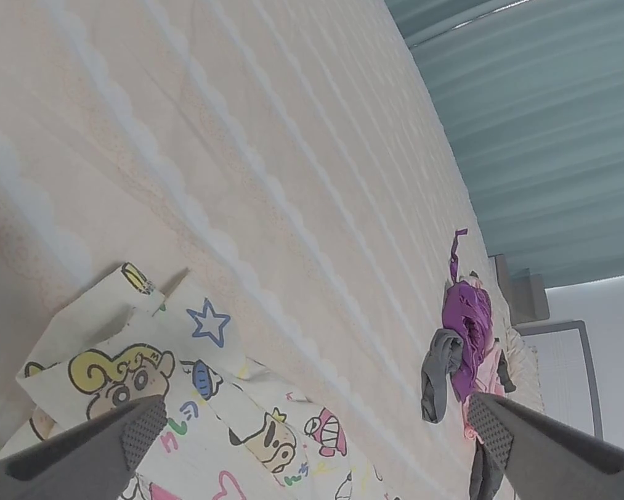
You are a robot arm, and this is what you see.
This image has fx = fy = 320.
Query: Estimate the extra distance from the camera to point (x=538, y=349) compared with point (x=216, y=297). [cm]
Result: 139.9cm
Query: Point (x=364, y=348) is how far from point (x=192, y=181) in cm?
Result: 23.3cm
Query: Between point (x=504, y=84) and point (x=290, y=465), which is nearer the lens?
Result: point (x=290, y=465)
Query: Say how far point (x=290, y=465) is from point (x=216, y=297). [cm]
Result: 11.4cm
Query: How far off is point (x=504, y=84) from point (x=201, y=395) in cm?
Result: 155.6cm
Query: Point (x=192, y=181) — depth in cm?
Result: 19.9cm
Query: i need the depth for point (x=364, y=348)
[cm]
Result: 32.3cm
